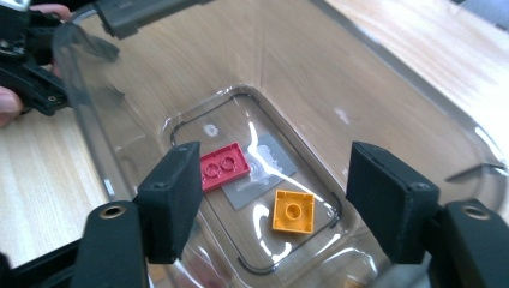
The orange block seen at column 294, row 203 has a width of 1.3 in.
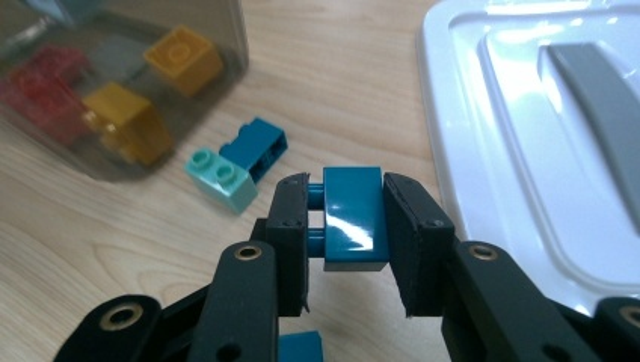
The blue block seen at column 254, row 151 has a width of 1.0 in.
